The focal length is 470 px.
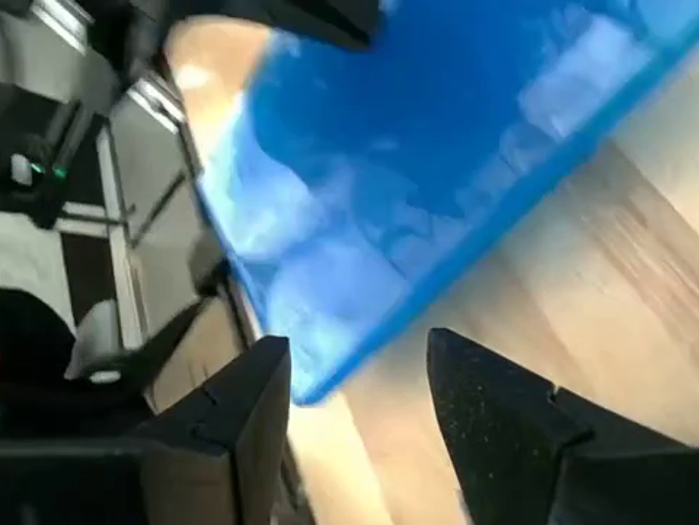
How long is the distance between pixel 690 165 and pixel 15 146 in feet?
1.878

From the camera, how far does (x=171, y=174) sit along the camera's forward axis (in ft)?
6.942

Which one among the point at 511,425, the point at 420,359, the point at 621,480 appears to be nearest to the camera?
the point at 621,480

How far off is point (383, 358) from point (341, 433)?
42 millimetres

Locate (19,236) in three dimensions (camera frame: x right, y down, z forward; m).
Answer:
(-1.449, -0.112, 1.983)

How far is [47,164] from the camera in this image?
19.21 inches

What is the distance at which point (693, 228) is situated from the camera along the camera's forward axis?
143 millimetres

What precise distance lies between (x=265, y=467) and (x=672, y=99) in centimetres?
15.5

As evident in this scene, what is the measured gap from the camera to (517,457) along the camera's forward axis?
71 mm

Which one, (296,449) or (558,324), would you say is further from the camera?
(296,449)

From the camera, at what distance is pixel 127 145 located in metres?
2.524

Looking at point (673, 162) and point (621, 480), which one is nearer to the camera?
point (621, 480)

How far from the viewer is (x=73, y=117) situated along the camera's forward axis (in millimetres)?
470

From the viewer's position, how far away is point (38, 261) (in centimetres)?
197.4

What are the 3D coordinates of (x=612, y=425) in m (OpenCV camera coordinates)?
(0.035, 0.022, 0.066)

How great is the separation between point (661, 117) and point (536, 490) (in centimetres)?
13.1

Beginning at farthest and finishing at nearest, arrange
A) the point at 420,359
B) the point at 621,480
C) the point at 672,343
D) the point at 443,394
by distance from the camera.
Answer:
the point at 420,359 → the point at 672,343 → the point at 443,394 → the point at 621,480

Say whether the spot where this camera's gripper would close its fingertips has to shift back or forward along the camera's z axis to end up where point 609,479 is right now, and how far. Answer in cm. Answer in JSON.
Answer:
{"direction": "back", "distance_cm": 5.7}

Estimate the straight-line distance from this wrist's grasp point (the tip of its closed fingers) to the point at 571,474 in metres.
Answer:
0.056

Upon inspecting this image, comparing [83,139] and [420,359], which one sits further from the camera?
[83,139]

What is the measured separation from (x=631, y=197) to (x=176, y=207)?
81.67 inches

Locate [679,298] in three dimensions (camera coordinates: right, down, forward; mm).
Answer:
(96, 10, 144)

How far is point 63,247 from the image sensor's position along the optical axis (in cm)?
218.4

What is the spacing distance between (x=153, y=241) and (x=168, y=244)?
161 millimetres

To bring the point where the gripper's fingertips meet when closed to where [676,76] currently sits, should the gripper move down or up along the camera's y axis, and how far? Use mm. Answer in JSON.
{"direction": "up", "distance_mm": 75}

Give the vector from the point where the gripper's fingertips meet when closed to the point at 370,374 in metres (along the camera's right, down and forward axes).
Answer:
(0.005, 0.029, 0.096)

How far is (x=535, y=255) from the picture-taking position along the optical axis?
0.170m
